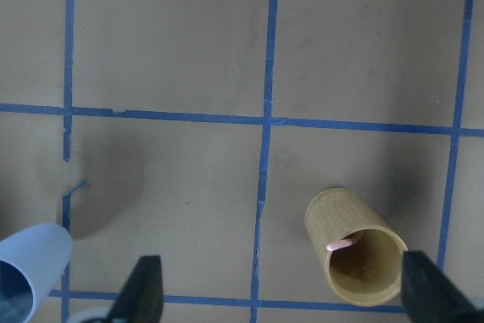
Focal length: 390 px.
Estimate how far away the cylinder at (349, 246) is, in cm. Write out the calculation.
Real span ≈ 13.9 cm
Edge pixels: (309, 203), (395, 294)
Span in pixels = √((395 − 309)² + (294 − 203)²) = 125 px
Distance from the camera = focal length × real span / span in pixels = 390 × 13.9 / 125 = 43.4 cm
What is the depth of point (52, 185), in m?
0.496
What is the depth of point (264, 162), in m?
0.496
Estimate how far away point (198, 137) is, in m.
0.491
